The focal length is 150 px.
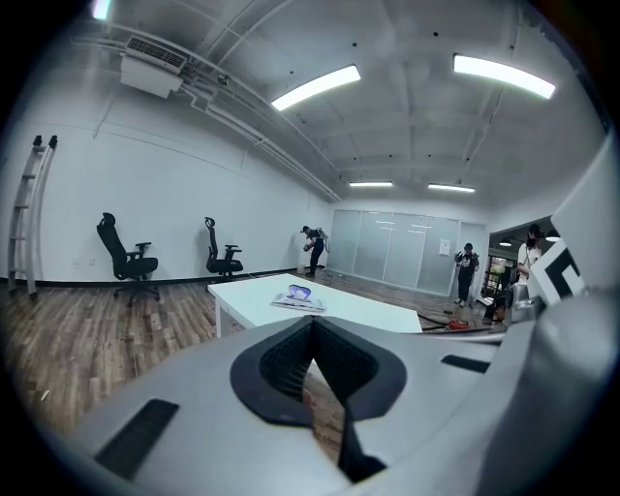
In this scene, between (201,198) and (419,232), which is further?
(419,232)

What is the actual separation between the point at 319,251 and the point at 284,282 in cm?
306.8

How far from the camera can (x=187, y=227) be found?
1.909 meters

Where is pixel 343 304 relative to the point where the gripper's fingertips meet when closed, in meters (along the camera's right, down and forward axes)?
(0.149, 0.225, 0.553)

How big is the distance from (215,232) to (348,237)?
4.070 m

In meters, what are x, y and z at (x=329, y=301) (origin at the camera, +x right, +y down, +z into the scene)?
(0.093, 0.268, 0.680)

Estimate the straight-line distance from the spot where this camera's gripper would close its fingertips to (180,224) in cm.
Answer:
267.2

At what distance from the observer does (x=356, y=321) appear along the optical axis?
0.517 metres

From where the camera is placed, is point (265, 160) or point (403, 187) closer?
point (265, 160)

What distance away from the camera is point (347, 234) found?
5.078m

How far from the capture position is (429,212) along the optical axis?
144.89 inches

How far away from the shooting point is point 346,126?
2690 millimetres

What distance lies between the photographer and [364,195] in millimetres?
4843

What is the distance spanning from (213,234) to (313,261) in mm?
2593

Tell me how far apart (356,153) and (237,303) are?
453.6 centimetres

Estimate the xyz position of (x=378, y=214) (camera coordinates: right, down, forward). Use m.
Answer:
(2.246, -1.068, 4.540)

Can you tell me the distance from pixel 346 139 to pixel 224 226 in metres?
3.507

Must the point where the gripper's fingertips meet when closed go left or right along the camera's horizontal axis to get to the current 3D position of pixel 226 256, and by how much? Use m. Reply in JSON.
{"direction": "left", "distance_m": 1.434}

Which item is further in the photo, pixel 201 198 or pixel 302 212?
pixel 302 212

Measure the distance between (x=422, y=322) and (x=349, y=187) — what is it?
4.794 m

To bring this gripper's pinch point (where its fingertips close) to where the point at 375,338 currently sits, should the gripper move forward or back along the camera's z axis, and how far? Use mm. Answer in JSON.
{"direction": "back", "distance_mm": 39}

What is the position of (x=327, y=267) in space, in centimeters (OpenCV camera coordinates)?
(64.6, 79.1, 537.6)

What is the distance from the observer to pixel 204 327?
1161 mm

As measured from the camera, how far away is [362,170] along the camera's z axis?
4.323 metres

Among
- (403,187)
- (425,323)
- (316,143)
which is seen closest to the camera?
(425,323)

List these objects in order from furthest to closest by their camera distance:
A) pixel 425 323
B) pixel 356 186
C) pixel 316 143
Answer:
pixel 356 186 > pixel 316 143 > pixel 425 323

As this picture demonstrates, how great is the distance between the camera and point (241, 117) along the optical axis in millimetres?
2001
